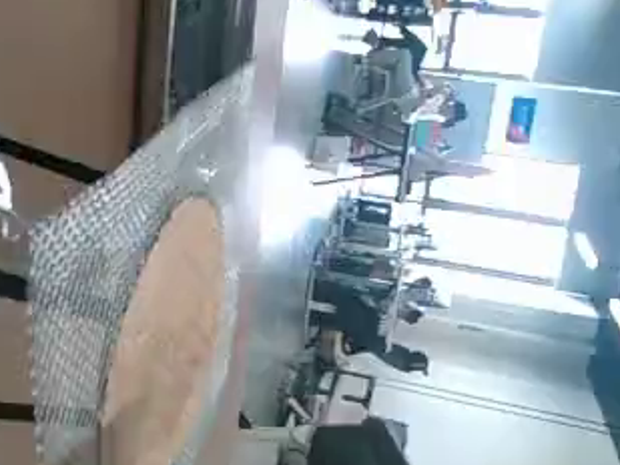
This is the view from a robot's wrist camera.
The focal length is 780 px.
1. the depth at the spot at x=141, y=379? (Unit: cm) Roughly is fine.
18 cm
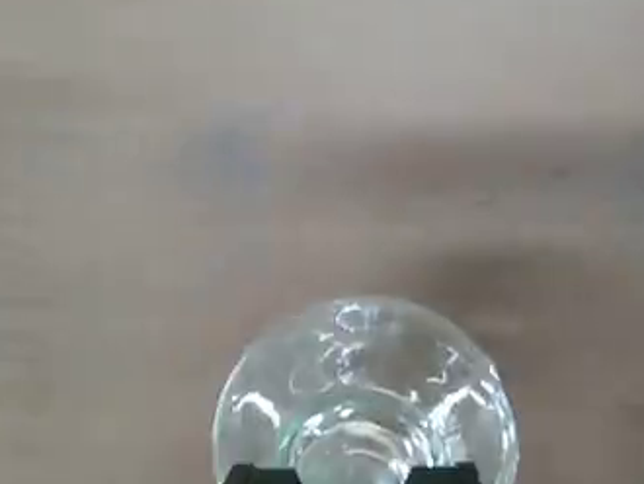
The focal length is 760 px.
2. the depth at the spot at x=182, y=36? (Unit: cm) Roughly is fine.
36 cm
